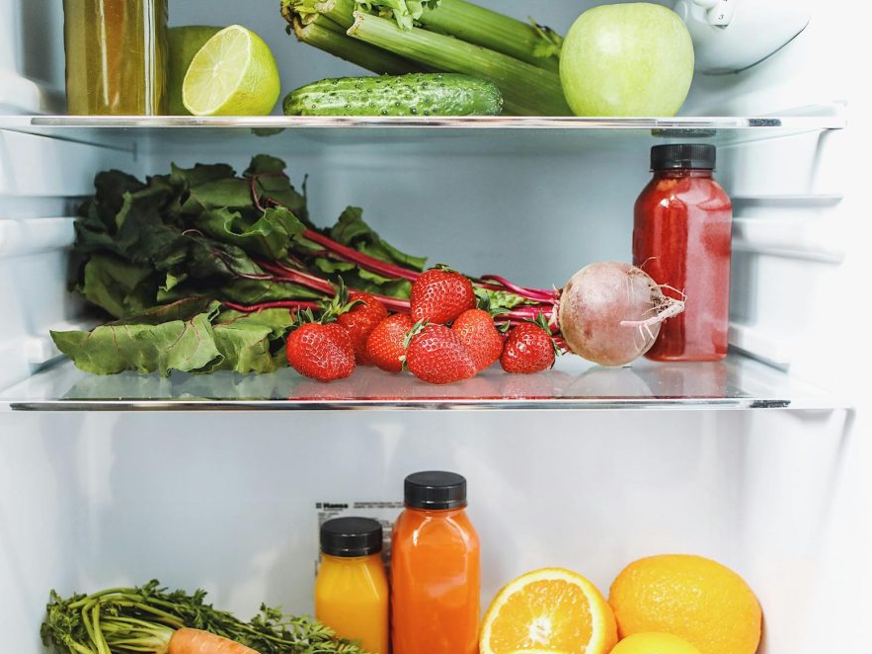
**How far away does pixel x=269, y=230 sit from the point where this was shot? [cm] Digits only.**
93.4

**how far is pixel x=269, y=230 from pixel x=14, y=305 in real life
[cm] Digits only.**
16.5

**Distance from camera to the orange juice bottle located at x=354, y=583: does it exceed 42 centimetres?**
Yes.

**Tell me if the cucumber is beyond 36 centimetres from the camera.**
Yes.

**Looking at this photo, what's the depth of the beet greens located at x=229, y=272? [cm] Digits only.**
95.6

